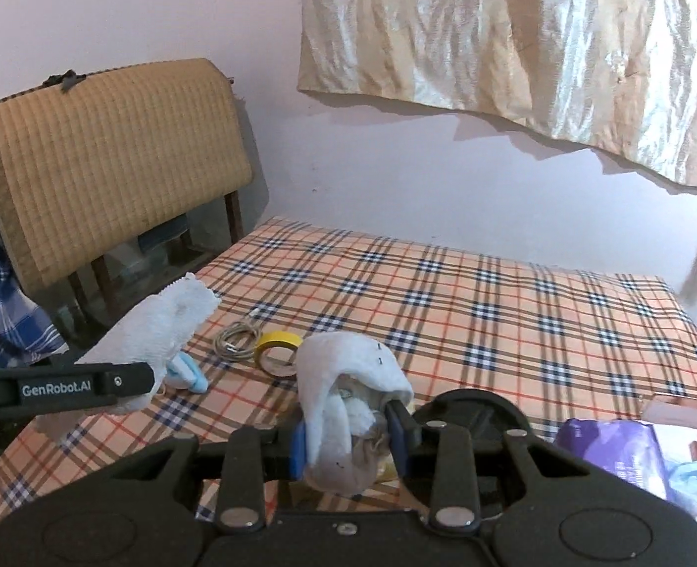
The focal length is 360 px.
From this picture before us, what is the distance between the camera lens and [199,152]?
91.1cm

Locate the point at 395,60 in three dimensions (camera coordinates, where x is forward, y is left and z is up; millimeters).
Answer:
(866, -126, 609)

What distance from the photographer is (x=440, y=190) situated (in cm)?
105.0

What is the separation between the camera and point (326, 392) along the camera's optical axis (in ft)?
0.381

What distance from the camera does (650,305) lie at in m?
0.486

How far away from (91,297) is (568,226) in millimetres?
1586

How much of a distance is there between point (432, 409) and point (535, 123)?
91.0 centimetres

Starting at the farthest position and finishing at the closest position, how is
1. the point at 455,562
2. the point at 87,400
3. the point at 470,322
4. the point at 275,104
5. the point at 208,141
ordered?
the point at 275,104
the point at 208,141
the point at 470,322
the point at 87,400
the point at 455,562

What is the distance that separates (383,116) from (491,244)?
49.5cm

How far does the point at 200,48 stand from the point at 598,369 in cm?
146.2

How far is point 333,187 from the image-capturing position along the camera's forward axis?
3.862ft

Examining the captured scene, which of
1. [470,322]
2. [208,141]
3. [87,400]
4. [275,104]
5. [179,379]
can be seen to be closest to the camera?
[87,400]

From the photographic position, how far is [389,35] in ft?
2.735

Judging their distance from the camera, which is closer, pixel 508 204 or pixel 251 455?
pixel 251 455

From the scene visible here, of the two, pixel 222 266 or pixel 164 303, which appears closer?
pixel 164 303

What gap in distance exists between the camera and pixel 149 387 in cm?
18.2

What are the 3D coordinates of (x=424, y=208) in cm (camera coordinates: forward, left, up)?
(109.2, -23.1, 22.8)

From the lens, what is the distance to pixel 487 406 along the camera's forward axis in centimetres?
20.2

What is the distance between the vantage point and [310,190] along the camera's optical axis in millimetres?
1216

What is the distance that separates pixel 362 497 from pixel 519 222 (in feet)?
3.103

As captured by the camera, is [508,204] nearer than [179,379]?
No

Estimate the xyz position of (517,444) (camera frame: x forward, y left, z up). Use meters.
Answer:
(0.075, -0.041, -0.037)

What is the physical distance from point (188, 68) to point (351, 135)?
54.0cm
